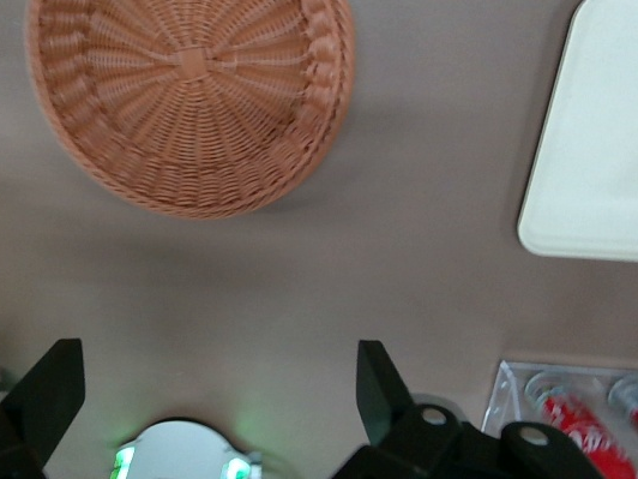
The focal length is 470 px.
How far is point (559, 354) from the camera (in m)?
0.56
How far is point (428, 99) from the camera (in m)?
0.45
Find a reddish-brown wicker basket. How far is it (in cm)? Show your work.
Position in the image: (190, 37)
Edge pixels: (29, 60), (353, 60)
Size in the image = 353 - 29 = 324 px
True size ≈ 29.0 cm
Depth = focal length · true size / size in the image = 470 · 29.0 / 324 = 42.1 cm
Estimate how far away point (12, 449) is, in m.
0.09
